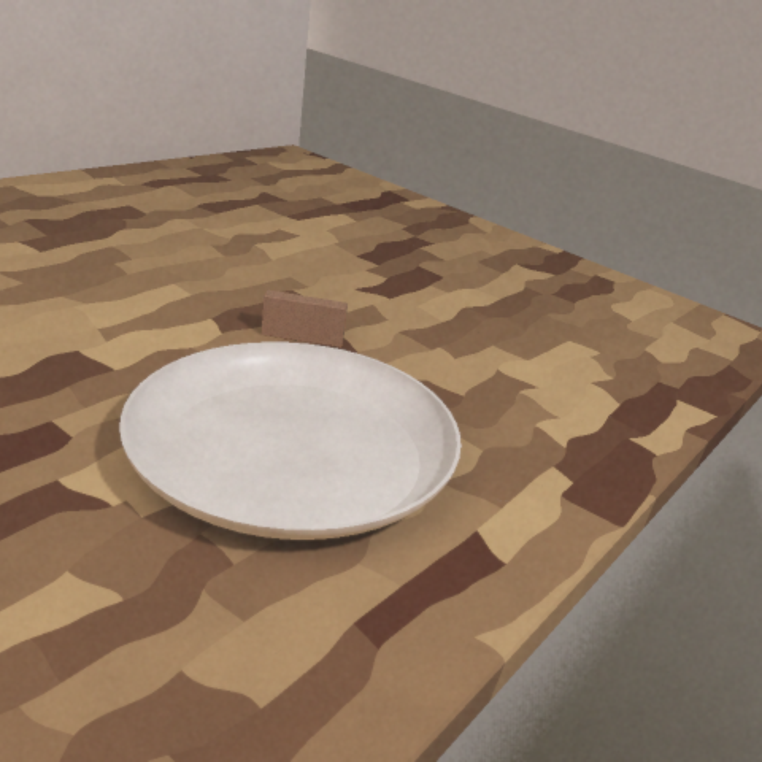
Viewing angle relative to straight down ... 60 deg
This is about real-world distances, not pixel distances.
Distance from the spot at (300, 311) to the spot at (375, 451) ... 17.8 cm
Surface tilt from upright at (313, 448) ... 90 deg
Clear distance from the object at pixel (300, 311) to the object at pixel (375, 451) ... 5.4 cm
